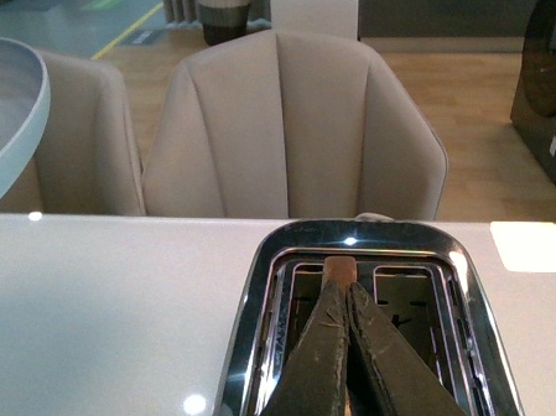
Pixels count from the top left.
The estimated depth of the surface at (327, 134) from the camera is 87cm.
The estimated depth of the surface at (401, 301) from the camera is 34cm.
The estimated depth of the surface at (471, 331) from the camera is 28cm.
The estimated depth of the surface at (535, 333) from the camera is 52cm.
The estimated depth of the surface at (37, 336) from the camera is 55cm.
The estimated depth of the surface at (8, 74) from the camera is 29cm.
